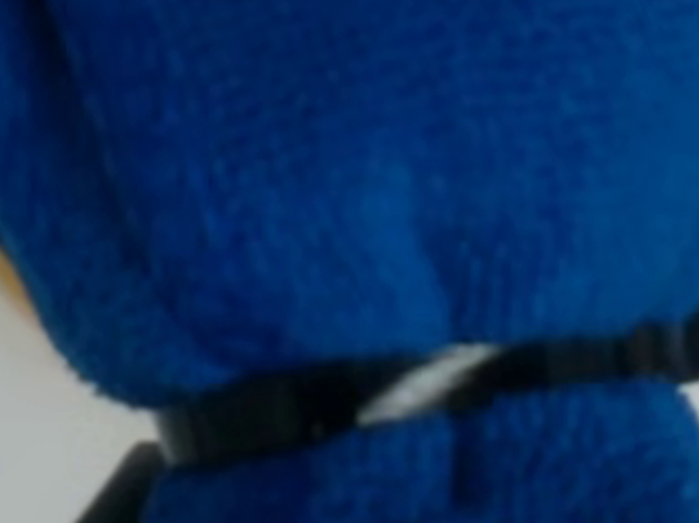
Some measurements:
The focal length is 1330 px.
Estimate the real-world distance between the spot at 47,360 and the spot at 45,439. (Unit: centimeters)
2.3 cm.
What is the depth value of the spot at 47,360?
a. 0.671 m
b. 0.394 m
b.
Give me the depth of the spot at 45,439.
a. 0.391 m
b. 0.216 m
a.
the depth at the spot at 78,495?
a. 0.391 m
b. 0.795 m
a.
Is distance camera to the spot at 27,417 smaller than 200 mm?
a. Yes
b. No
b.
